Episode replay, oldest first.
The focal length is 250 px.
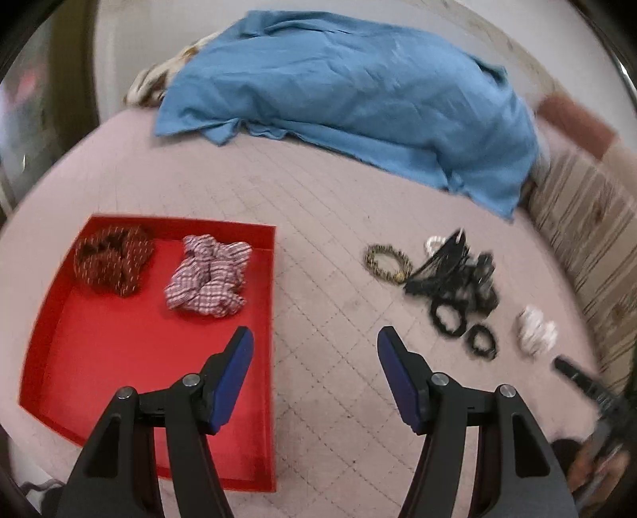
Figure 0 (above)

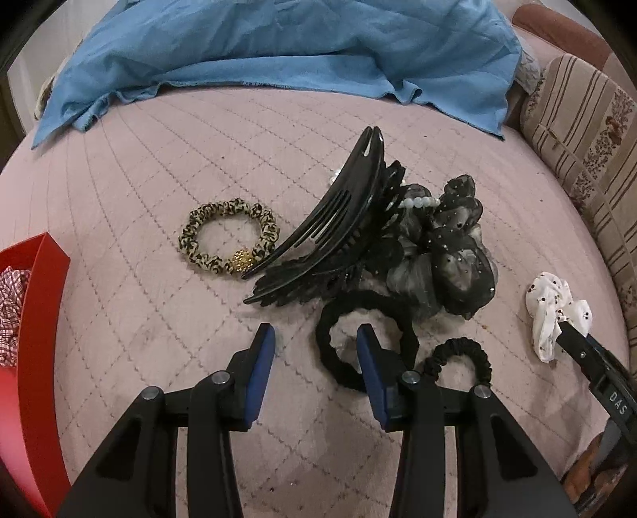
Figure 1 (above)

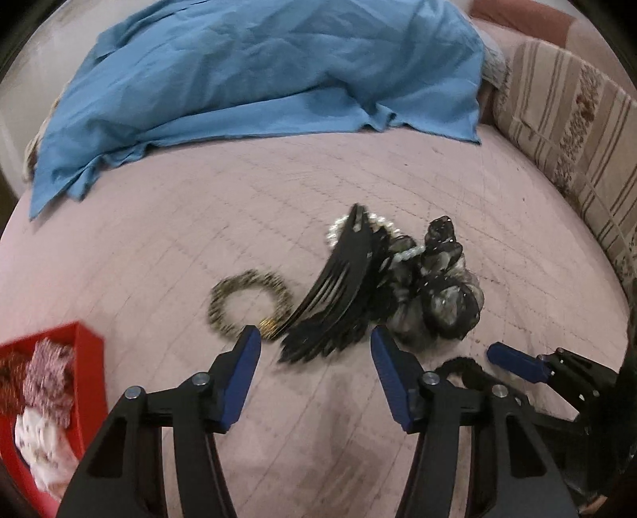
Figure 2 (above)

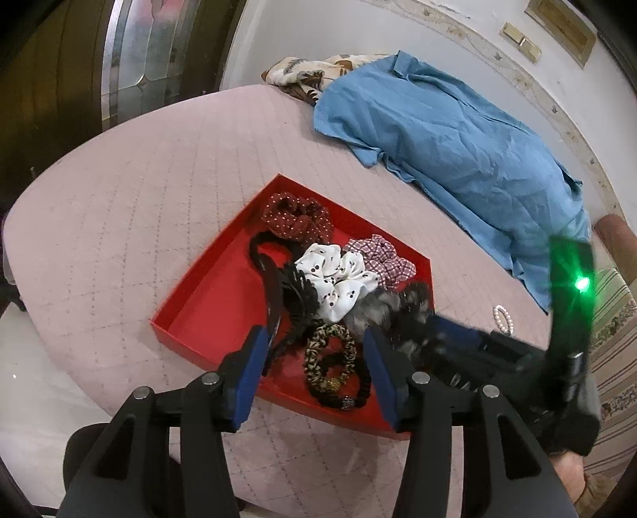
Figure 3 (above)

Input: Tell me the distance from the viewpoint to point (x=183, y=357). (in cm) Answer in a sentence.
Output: It's 15.7 centimetres away.
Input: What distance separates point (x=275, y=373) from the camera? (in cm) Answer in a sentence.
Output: The depth is 18.1 centimetres.
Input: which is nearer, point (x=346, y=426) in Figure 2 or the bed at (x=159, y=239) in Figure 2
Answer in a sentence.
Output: Point (x=346, y=426) in Figure 2 is nearer the lens.
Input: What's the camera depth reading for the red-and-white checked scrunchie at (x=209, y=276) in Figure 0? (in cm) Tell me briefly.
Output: Close to 20.5 centimetres.
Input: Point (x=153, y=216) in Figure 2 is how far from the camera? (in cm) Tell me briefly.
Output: 22.5 centimetres from the camera.
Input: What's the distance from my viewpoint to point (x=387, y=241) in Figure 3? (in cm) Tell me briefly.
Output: 31.4 centimetres or so.
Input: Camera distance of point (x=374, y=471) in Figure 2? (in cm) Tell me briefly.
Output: 11.0 centimetres, roughly.
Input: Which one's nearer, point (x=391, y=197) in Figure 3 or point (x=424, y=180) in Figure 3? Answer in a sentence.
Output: Point (x=391, y=197) in Figure 3 is nearer.
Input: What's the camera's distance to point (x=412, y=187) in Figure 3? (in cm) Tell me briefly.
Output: 55.4 centimetres, roughly.
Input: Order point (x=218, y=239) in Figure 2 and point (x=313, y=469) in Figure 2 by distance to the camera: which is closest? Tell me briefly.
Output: Should be point (x=313, y=469) in Figure 2.
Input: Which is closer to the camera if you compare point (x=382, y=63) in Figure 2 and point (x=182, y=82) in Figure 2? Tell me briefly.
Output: Point (x=182, y=82) in Figure 2.
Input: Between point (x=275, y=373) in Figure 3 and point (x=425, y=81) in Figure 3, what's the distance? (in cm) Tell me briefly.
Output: Somewhere around 90.9 centimetres.
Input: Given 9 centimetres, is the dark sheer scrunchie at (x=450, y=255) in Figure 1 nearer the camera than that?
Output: no
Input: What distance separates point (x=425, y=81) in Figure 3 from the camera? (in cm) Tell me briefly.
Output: Somewhere near 58.6 centimetres.
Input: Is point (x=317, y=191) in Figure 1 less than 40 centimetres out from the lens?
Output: yes
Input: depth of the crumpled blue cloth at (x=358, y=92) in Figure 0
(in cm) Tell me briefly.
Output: Somewhere near 40.9 centimetres.
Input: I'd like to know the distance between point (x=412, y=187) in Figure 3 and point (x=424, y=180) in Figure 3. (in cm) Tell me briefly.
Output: Around 4.6 centimetres, point to point.
